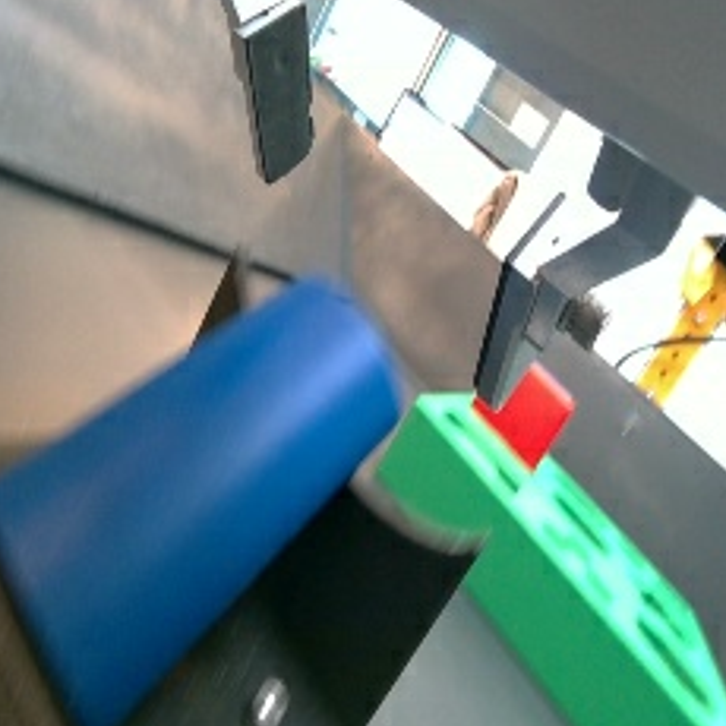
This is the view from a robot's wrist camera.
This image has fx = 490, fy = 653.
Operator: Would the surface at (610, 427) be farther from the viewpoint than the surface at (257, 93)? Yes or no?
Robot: yes
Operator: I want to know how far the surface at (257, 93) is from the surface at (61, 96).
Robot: About 23.5 cm, straight-line.
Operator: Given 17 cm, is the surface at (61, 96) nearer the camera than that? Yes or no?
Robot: no
